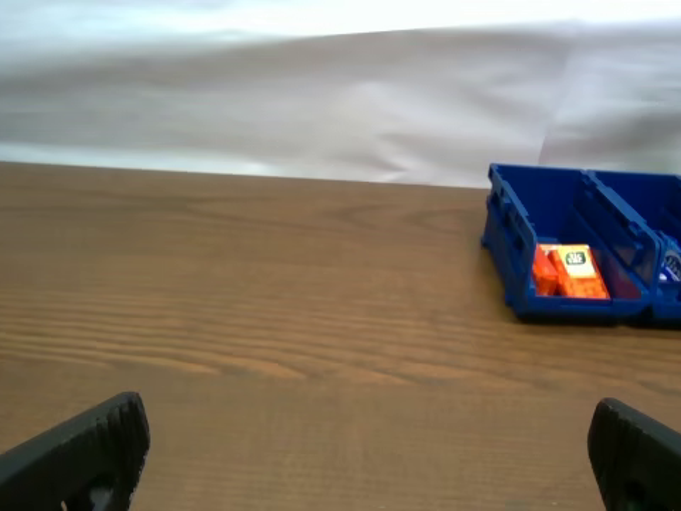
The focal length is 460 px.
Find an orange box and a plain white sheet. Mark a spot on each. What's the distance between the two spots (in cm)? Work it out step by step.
Orange box: pixel (582, 284), depth ~ 38.6 cm
Plain white sheet: pixel (405, 91), depth ~ 55.1 cm
Gap across the image ~ 25.8 cm
Depth gap = 55.1 - 38.6 = 16.5 cm
Total distance = sqrt(gap across the image**2 + depth gap**2) = sqrt(25.8**2 + 16.5**2) = 30.6 cm
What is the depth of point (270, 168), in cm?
61.5
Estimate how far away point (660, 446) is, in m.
0.072
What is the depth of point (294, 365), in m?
0.332
